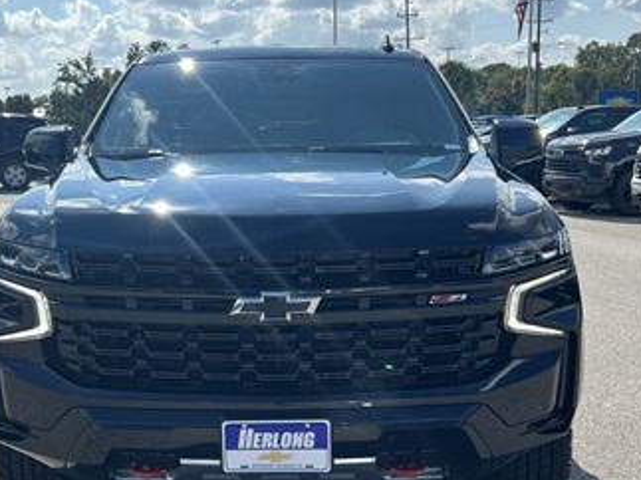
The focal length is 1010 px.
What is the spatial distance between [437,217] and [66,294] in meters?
1.16

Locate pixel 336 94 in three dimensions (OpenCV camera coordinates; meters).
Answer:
(0.07, -0.66, 4.66)

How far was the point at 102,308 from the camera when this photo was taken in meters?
3.03

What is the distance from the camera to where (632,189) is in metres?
14.7

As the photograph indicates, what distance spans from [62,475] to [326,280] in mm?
1062

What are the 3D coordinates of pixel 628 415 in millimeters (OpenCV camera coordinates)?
(1580, 905, 5271)

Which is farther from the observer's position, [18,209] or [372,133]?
[372,133]

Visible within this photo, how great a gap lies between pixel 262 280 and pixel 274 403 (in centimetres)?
37

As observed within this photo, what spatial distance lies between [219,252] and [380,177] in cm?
81

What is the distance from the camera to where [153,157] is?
4088 millimetres

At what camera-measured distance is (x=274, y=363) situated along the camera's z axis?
302cm

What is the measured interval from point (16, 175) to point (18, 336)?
20200mm

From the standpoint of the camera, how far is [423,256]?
3072mm

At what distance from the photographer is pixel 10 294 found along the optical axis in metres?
3.14

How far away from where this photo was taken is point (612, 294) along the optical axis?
886 centimetres

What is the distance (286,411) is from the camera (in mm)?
2972

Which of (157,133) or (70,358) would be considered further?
(157,133)

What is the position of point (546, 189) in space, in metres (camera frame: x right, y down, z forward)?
(3.92, -0.87, 17.87)

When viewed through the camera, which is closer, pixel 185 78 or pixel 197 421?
pixel 197 421

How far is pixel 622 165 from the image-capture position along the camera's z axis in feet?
53.4

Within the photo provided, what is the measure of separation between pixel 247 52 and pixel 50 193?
1747 millimetres
